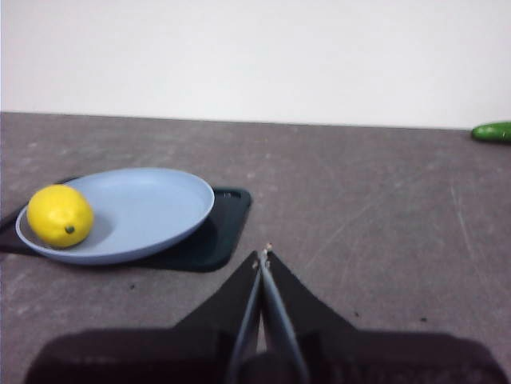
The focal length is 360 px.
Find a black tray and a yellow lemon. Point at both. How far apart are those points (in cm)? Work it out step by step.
Black tray: pixel (206, 251), depth ~ 36.3 cm
Yellow lemon: pixel (59, 212), depth ~ 33.7 cm
Difference in the image plane ~ 13.8 cm
Depth difference = 36.3 - 33.7 = 2.6 cm
Straight-line distance = sqrt(difference in the image plane**2 + depth difference**2) = sqrt(13.8**2 + 2.6**2) = 14.0 cm
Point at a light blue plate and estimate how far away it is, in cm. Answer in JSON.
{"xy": [148, 208], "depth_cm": 43.1}
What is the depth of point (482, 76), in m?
0.705
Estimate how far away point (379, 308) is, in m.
0.305
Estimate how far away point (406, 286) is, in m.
0.328
